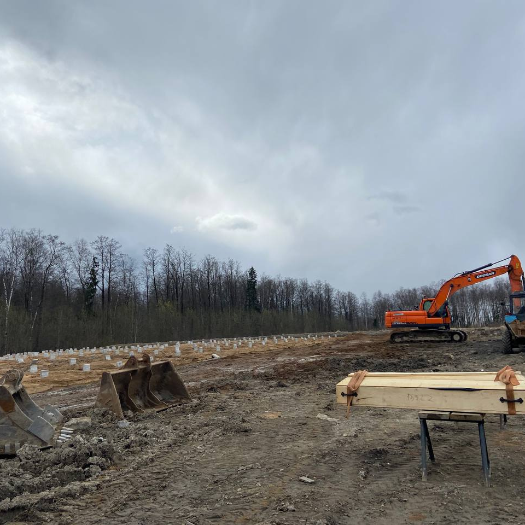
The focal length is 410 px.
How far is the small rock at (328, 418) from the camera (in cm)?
710.0
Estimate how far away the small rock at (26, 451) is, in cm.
511.7
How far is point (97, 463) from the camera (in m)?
5.004
